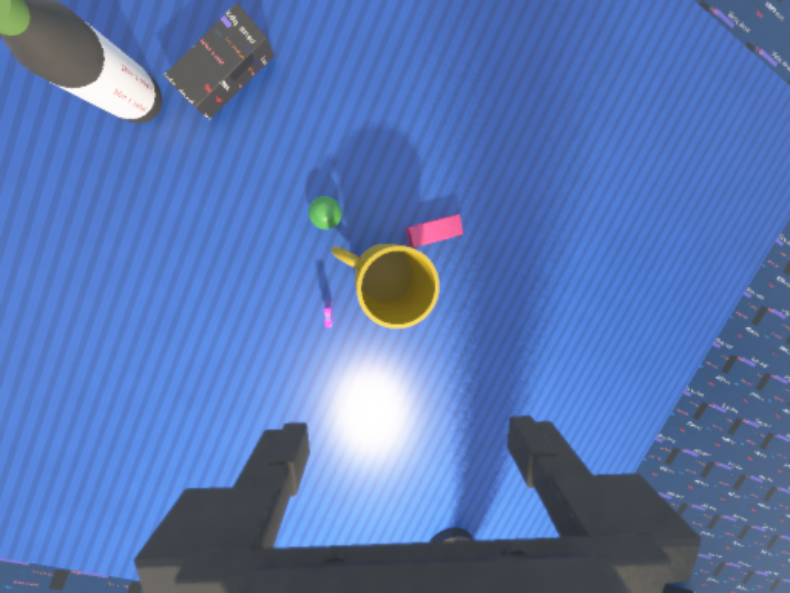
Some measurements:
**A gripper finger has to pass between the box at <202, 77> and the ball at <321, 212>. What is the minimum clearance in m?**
0.144

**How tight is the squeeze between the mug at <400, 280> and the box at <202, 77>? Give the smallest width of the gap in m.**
0.199

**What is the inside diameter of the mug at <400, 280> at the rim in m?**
0.079

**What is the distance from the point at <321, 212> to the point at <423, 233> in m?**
0.130

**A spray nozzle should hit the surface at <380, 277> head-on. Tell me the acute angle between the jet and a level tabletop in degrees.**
90

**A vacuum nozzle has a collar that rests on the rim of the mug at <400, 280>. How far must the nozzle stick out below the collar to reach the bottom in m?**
0.107

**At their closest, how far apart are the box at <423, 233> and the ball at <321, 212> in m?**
0.086

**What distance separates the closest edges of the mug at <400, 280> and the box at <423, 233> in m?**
0.008

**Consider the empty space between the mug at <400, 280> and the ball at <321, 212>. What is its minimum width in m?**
0.027

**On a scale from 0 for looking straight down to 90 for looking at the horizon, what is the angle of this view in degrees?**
15

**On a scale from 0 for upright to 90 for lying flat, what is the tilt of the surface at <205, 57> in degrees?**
90

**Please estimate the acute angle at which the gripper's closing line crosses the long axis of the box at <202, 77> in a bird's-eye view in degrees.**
42

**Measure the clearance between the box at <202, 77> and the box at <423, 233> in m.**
0.247

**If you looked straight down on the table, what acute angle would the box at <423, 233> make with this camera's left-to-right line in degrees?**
14

